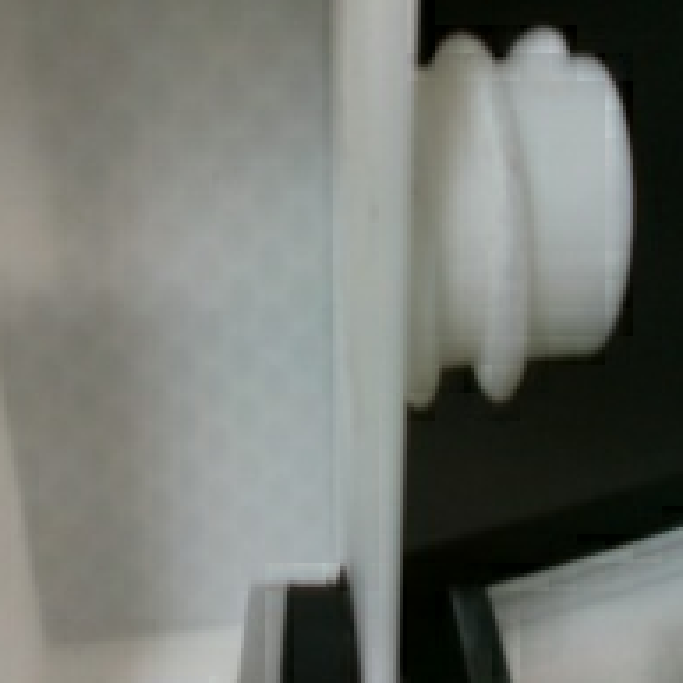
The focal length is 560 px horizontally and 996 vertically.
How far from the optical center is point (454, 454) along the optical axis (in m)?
0.118

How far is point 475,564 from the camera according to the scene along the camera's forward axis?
0.125m

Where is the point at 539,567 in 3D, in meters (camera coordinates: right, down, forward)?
(0.044, 0.029, 0.127)

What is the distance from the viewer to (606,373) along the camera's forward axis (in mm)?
118

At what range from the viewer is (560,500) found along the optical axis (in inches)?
4.88

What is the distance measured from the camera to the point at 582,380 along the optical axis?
0.117 meters

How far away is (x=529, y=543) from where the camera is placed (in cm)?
12.5

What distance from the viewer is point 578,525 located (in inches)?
4.97

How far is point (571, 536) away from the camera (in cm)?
12.7

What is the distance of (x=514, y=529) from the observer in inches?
4.89
